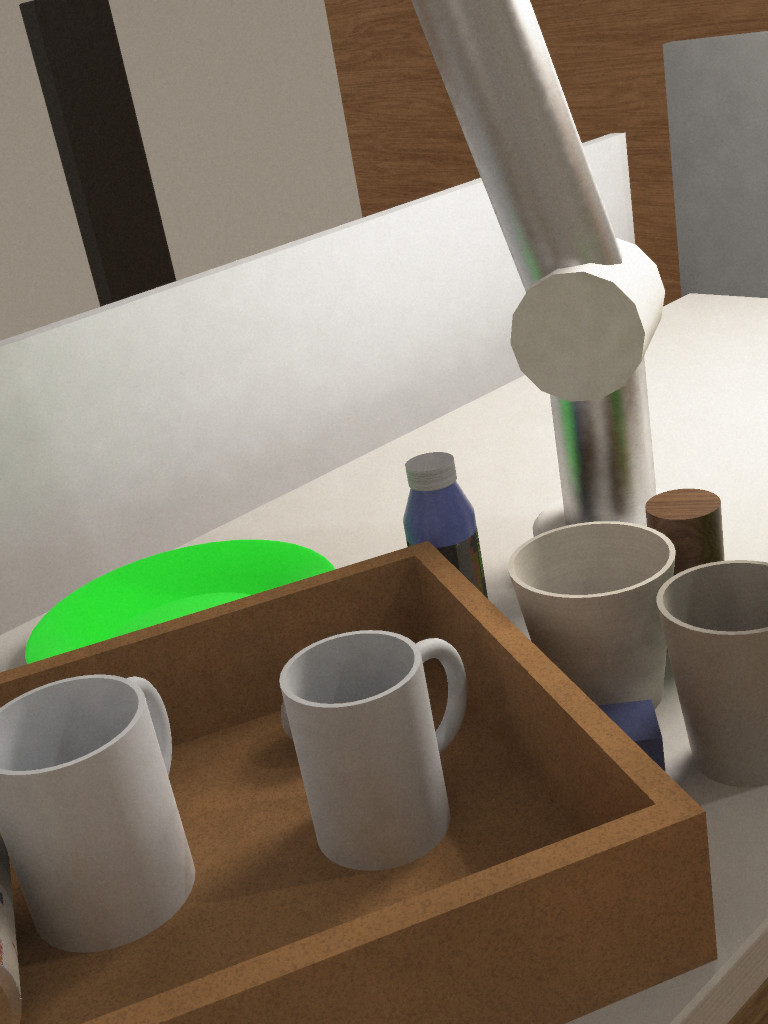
What's the camera depth reading for the mug located at (373,744)?
Answer: approx. 22 inches
Compared with the spot at pixel (240,724), is the cup located at (602,625) farther from the camera?
Answer: no
closer to camera: the spot at pixel (442,63) or the spot at pixel (354,971)?
Answer: the spot at pixel (354,971)
The spot at pixel (402,421) closer than the spot at pixel (261,700)?
Answer: no
Is the distance from the camera to the spot at pixel (114,858) smaller than the distance from the camera to the spot at pixel (209,787)?
Answer: yes
I'd like to know the distance between the cup located at (602,625) and the mug located at (373,744).
Answer: approx. 6 inches
